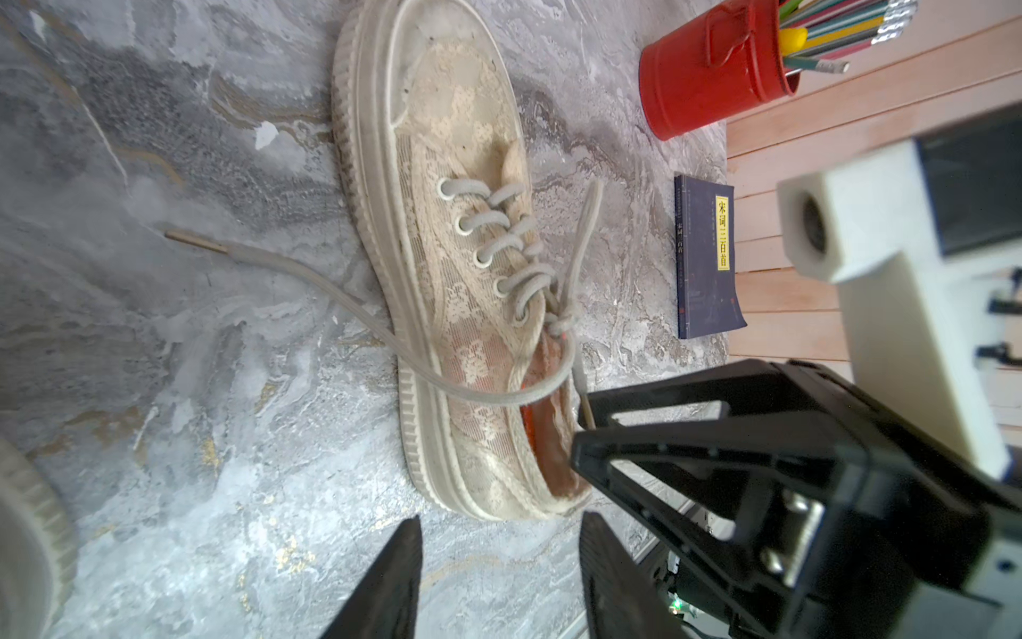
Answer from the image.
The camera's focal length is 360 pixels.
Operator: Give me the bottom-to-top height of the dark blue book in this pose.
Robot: 0.9 in
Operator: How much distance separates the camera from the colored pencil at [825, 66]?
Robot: 10.4 in
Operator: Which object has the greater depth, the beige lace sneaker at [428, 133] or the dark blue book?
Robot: the dark blue book
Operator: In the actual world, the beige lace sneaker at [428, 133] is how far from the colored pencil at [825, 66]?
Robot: 12.4 in
